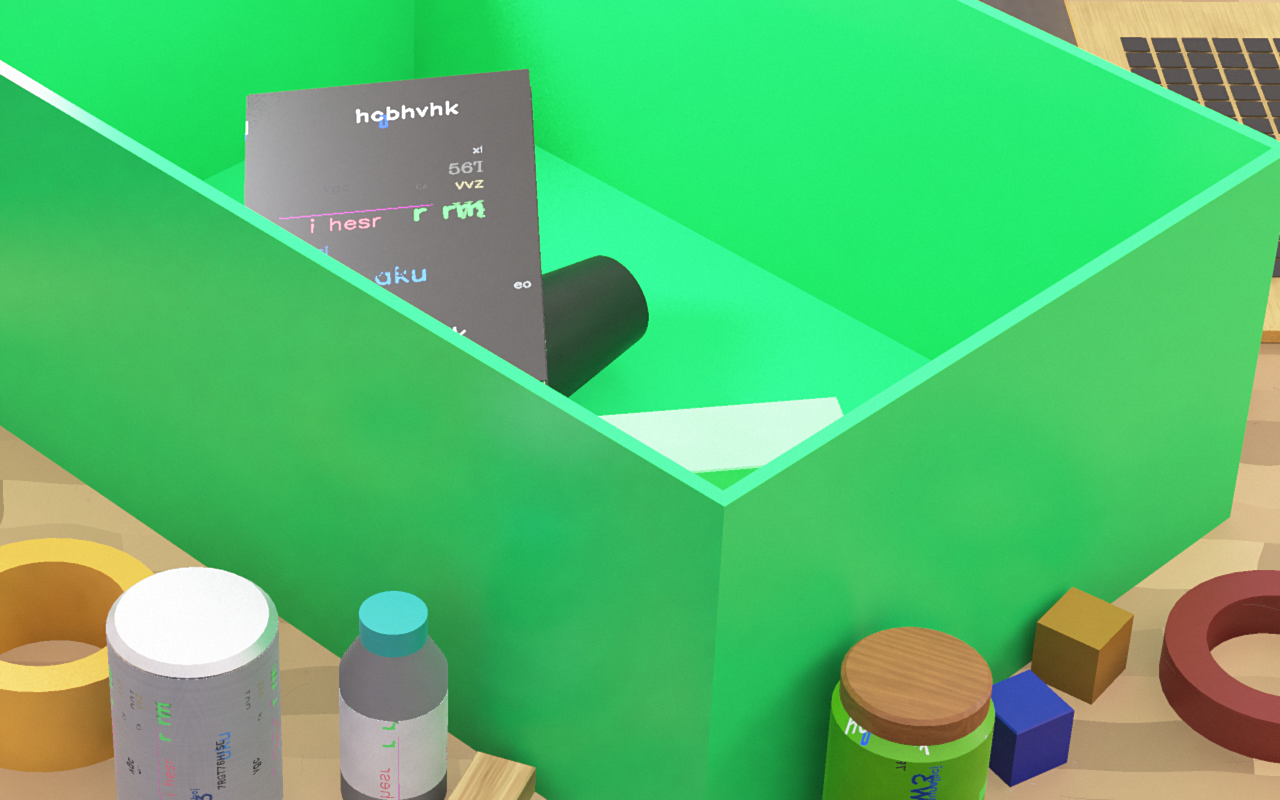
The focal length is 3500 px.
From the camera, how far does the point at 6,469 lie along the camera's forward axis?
1770 millimetres

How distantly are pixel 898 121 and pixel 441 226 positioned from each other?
0.244 metres

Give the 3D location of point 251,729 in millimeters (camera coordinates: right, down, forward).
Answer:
(-168, 143, 1515)

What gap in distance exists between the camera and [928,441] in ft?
4.950

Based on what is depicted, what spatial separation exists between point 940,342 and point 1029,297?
7.7cm

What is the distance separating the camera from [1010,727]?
1588mm

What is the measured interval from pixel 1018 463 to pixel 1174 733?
162 mm

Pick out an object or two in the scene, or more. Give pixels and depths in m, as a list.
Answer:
- can [195, 688]: 1.487 m
- block [1082, 645]: 1.639 m

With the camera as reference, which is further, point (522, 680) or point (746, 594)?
point (522, 680)

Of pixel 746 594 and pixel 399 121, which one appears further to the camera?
pixel 399 121

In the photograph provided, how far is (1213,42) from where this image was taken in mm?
2145

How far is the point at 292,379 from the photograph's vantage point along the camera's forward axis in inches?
62.60

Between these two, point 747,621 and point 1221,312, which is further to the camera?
point 1221,312

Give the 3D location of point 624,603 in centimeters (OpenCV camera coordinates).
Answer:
(-0.7, 8.6, 148.2)

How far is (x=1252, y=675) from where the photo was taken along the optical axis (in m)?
1.677

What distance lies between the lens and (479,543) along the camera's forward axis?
1.539m

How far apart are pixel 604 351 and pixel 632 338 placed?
26 mm

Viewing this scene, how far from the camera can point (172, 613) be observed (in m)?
1.511
